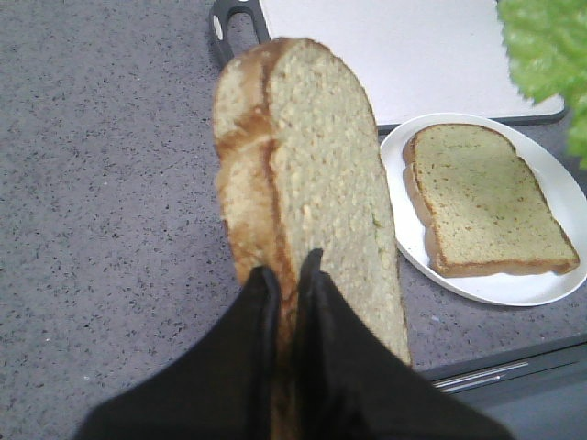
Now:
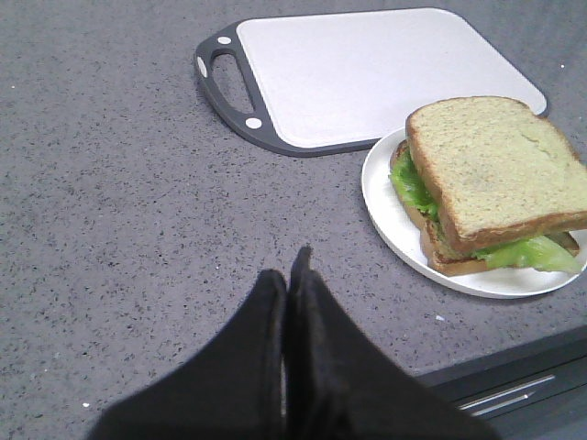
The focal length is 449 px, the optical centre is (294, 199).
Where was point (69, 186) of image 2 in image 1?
[74, 147]
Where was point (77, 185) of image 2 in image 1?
[82, 147]
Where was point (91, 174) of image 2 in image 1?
[97, 136]
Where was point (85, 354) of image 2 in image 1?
[87, 326]
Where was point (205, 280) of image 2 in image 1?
[209, 261]
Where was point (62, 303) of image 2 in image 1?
[65, 273]
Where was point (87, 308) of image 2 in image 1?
[90, 279]
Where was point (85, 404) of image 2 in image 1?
[86, 377]
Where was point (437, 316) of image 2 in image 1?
[433, 316]
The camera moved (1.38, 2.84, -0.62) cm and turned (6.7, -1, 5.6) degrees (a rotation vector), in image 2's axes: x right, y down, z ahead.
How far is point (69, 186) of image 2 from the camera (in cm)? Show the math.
Match in image 1: (74, 147)
Lens distortion: small
Without the rotation = (74, 147) rotated by (-6.7, 1, -5.6) degrees = (83, 221)
Disparity in y = 221 − 186 = 35 px
Pixels from centre = 221 − 199 = 22 px
Depth = (focal length × move down − pixels from centre × move ahead) / disparity = (449 × 2.84 − 22 × (-0.62)) / 35 = (1275.16 − (-13.64)) / 35 = 1288.8 / 35 = 36.8 cm
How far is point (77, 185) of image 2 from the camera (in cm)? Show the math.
Match in image 1: (82, 147)
Lens distortion: small
Without the rotation = (82, 147) rotated by (-6.7, 1, -5.6) degrees = (91, 220)
Disparity in y = 220 − 185 = 35 px
Pixels from centre = 220 − 199 = 21 px
Depth = (focal length × move down − pixels from centre × move ahead) / disparity = (449 × 2.84 − 21 × (-0.62)) / 35 = (1275.16 − (-13.02)) / 35 = 1288.18 / 35 = 36.8 cm
